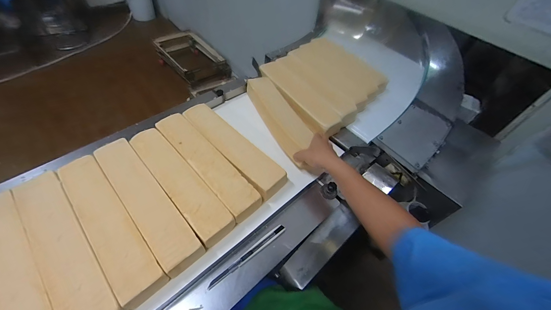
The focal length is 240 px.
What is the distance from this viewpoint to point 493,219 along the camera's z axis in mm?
1127

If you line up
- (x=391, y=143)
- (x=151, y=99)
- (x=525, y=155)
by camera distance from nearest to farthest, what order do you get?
(x=391, y=143) < (x=525, y=155) < (x=151, y=99)

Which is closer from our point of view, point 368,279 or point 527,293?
point 527,293

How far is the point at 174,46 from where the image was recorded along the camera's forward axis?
246.1cm

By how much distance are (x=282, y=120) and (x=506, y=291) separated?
53.8 cm

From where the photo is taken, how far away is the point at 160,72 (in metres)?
2.22

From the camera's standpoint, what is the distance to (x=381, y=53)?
42.05 inches

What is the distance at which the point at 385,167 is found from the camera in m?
0.67

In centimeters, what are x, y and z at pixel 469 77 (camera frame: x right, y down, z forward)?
(102.6, -40.9, 125.8)

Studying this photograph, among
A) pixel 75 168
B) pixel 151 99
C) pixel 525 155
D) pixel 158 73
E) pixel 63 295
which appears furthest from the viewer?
pixel 158 73

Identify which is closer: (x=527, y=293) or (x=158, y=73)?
(x=527, y=293)

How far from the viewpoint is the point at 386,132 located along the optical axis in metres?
0.70

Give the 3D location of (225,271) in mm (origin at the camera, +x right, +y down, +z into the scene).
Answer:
(-100, 233, 475)

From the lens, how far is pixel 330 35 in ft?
3.95

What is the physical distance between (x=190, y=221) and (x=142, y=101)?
1.89m

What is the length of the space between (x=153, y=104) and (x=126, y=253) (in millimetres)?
1790

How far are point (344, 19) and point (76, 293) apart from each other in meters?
1.33

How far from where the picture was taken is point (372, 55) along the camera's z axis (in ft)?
3.64

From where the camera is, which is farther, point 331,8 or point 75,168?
point 331,8

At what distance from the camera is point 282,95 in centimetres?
74.9

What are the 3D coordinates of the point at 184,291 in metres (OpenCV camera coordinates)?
(-0.175, 0.261, 0.455)

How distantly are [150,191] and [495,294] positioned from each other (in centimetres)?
56.4

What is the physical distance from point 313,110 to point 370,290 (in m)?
1.07
